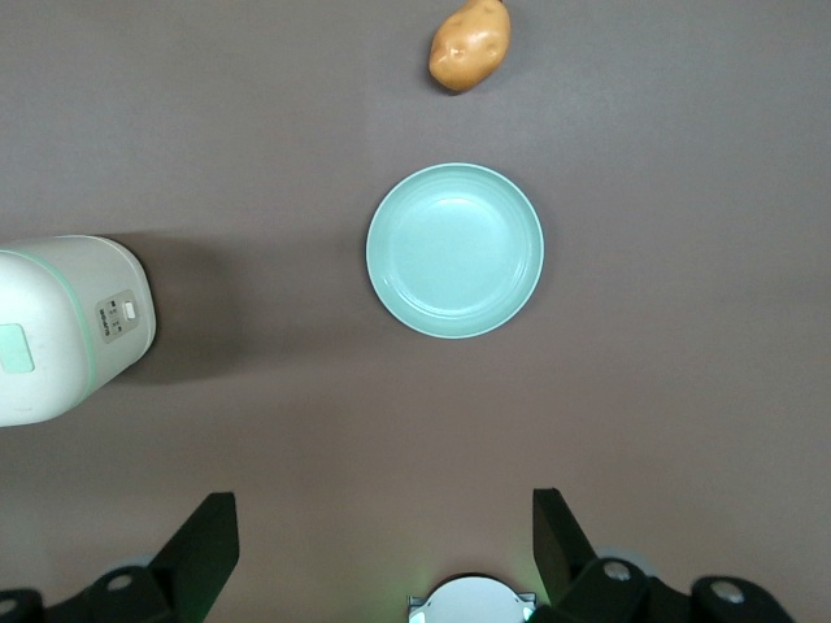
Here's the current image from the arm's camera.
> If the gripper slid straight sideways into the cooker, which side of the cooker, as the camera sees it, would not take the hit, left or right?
left
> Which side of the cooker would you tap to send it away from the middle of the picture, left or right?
right
